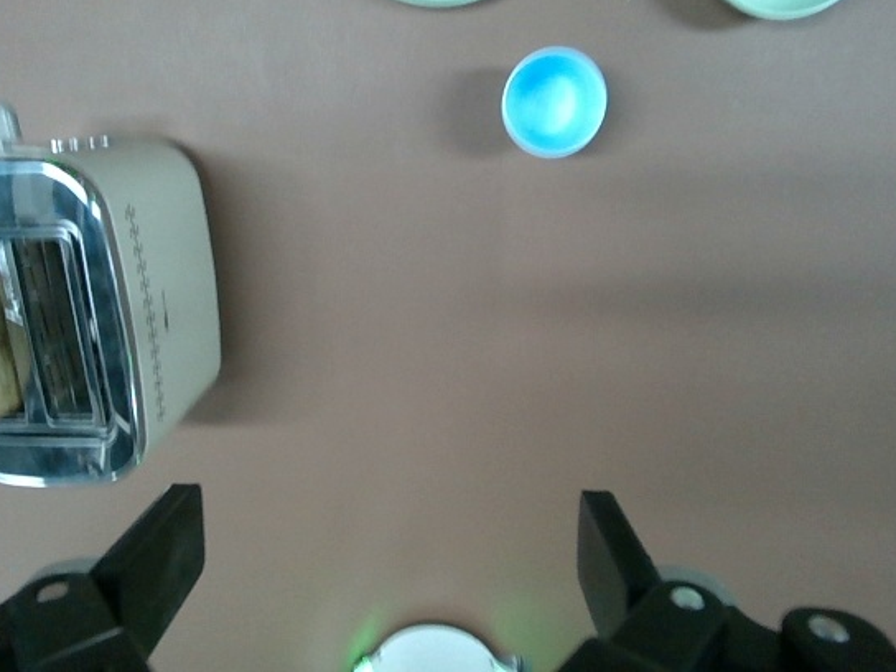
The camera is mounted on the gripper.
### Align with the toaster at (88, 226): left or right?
left

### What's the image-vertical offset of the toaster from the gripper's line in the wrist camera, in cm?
up by 7.8

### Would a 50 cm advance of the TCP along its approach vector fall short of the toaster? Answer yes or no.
No.

